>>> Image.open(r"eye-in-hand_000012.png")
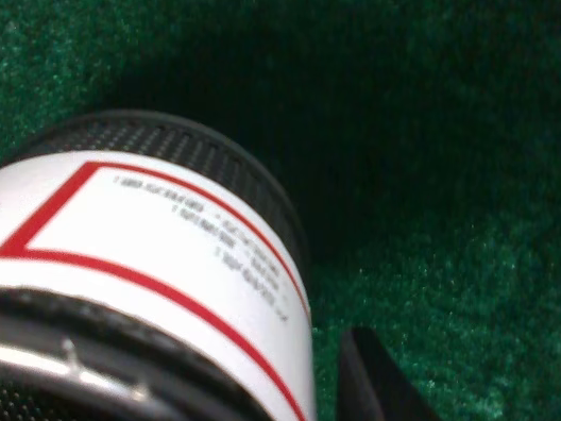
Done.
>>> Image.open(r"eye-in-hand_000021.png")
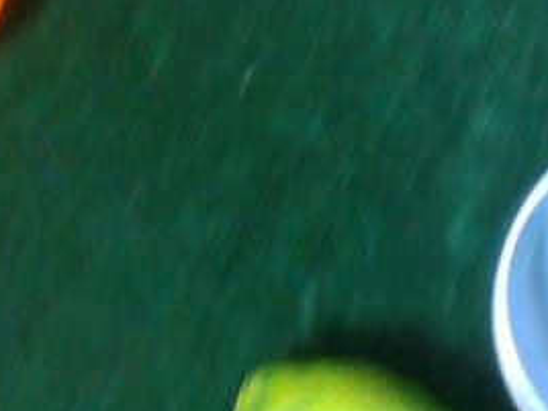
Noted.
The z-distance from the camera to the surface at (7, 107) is 17 inches.
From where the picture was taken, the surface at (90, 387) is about 17 inches away.
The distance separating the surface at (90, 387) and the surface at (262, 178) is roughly 4 inches.
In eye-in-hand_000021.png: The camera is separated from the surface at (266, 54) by 17 inches.
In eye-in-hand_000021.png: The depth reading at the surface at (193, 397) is 17 inches.
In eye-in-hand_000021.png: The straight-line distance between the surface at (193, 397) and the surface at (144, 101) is 4 inches.
